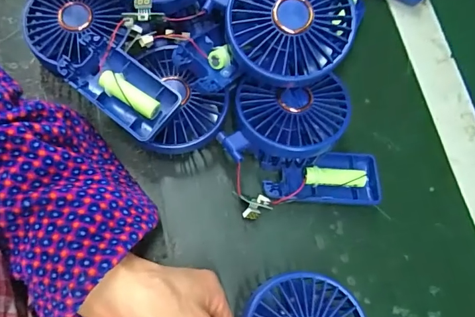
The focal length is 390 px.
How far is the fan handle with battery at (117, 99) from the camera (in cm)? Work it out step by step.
Opposite edges: (71, 69), (155, 136)
Actual size ≈ 8.1 cm
Apparent size = sqrt((155 - 71)^2 + (136 - 69)^2) = 107 px
Depth = focal length * actual size / apparent size = 390 * 8.1 / 107 = 29.5 cm
